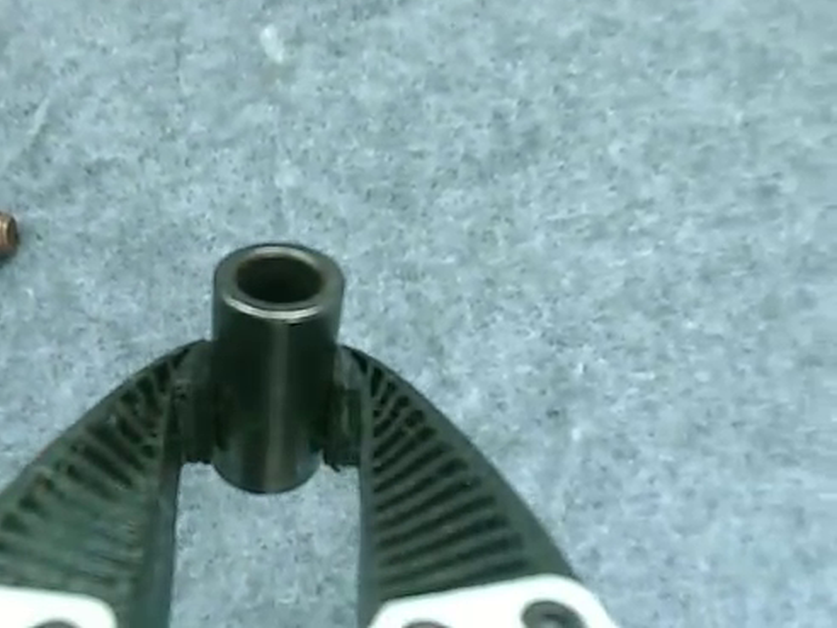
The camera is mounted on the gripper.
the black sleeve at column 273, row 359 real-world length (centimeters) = 3.8
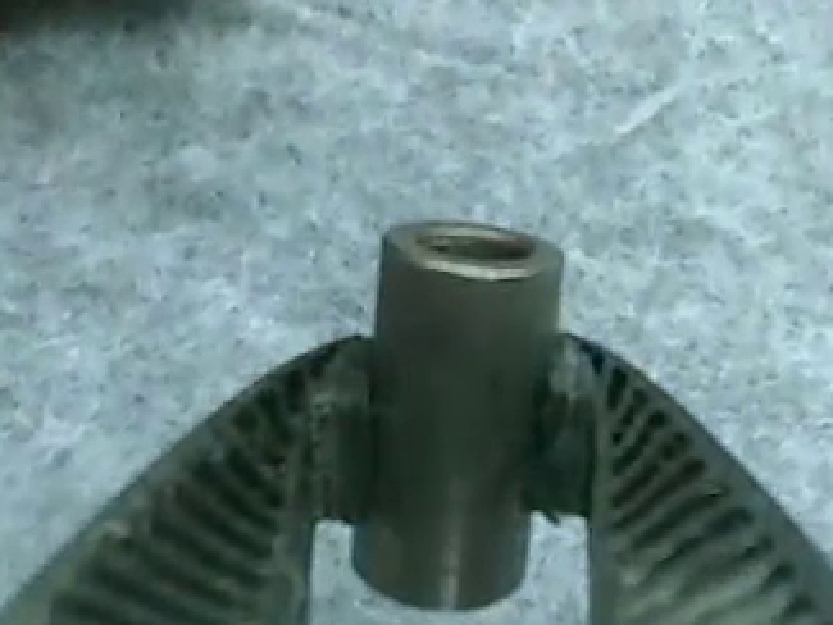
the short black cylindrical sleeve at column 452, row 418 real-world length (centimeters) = 3.7
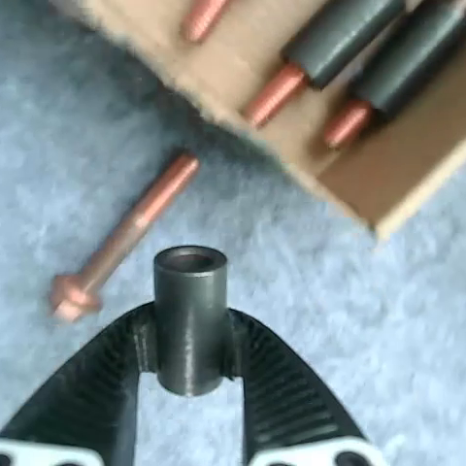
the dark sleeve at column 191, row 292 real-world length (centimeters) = 3.9
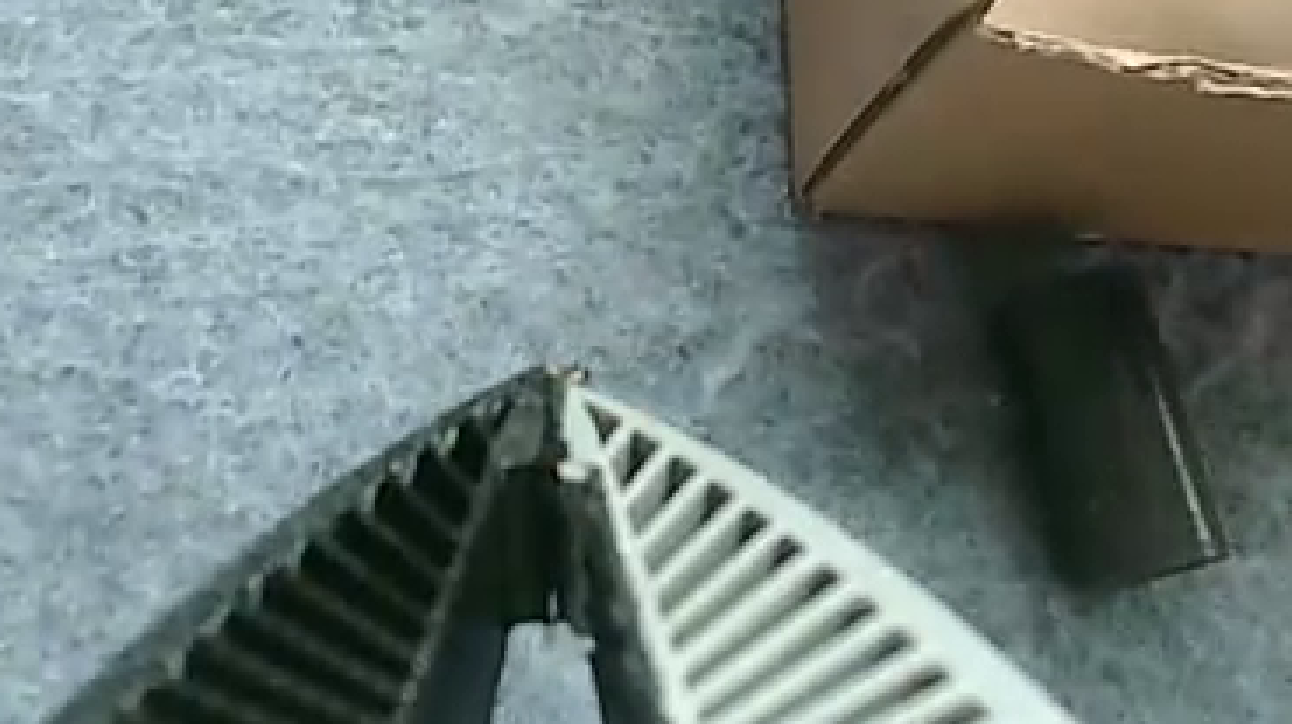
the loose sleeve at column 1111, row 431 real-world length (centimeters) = 3.7
